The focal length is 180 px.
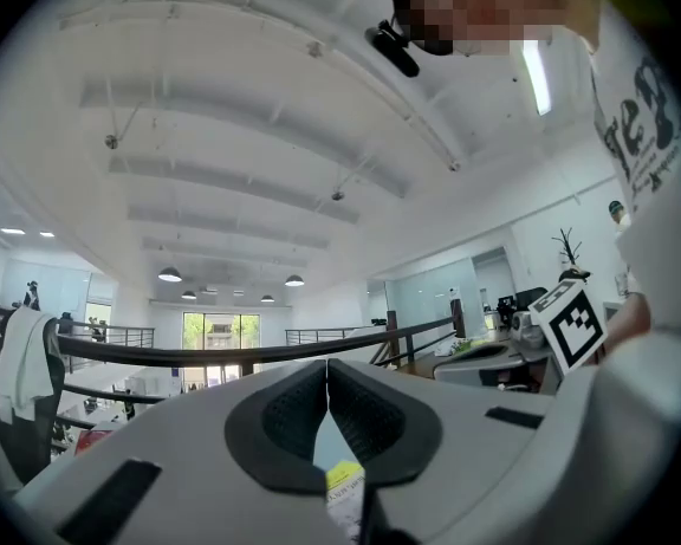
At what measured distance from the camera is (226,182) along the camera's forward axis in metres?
2.760

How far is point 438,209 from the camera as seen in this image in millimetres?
3212

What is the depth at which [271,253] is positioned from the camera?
5.530m

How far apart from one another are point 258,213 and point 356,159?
8.371 ft

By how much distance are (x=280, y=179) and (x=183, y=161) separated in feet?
5.933

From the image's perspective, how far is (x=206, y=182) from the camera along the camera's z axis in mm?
2529

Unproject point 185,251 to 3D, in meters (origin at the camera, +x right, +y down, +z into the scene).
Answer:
(-4.284, -0.626, 3.923)

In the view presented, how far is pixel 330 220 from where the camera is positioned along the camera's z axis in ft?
15.181

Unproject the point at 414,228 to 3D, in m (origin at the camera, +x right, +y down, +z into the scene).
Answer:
(1.562, -0.925, 3.609)

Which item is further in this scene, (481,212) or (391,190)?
(391,190)

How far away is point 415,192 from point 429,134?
157.0cm

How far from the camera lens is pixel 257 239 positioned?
4.641 m

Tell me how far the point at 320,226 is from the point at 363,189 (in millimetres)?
1699

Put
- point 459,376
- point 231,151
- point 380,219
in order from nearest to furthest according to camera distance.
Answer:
1. point 459,376
2. point 231,151
3. point 380,219

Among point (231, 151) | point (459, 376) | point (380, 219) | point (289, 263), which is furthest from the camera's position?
point (289, 263)

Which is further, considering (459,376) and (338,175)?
(338,175)

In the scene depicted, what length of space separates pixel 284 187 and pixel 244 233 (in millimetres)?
1739

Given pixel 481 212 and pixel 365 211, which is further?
pixel 365 211

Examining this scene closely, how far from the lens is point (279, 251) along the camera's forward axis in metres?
5.466

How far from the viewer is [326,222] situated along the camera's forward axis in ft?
15.546

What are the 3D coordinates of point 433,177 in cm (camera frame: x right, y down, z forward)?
(194.5, -196.6, 329.3)

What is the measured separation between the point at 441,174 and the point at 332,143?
2.286 meters

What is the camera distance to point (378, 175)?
3.182 meters
